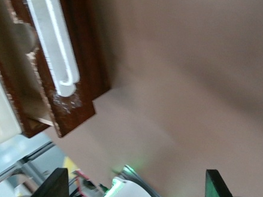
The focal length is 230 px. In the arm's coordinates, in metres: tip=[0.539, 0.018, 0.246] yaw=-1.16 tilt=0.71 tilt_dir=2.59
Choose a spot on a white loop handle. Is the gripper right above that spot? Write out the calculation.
White loop handle: pixel (49, 30)
Going straight down, the gripper lands at: (240, 48)
Error right in the image ≈ -0.242 m
Error up in the image ≈ 0.025 m
Image right, in the arm's axes = (cos(yaw), sin(yaw)) = (cos(-1.16), sin(-1.16)) = (0.399, -0.917)
Image up, in the arm's axes = (-sin(yaw), cos(yaw)) = (0.917, 0.399)
Move = error right × image right + error up × image up = -0.242 × (0.399, -0.917) + 0.025 × (0.917, 0.399) = (-0.074, 0.232) m
Target = tip + move = (0.539, 0.018) + (-0.074, 0.232) = (0.465, 0.250) m
Length of the move = √((-0.074)² + 0.232²) = 0.244 m
Lined up (within 0.02 m)? 0.244 ≥ 0.02, so no
